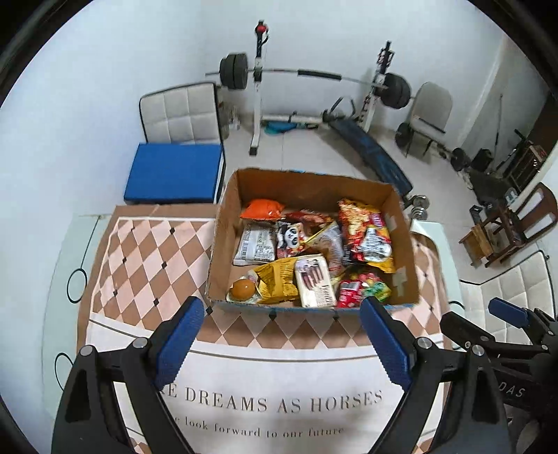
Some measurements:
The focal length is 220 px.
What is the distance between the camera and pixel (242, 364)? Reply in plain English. Pixel (242, 364) appears at a camera distance of 31.9 cm.
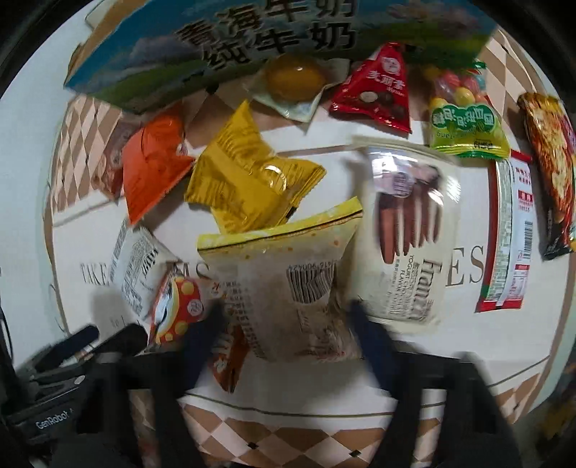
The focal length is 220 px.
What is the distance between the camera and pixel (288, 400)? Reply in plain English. Pixel (288, 400) appears at a camera distance of 16.1 cm.
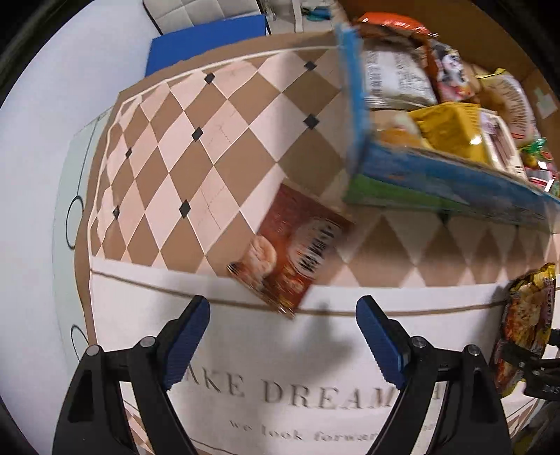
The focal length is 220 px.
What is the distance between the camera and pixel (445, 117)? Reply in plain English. Pixel (445, 117) appears at a camera distance of 11.0 cm.
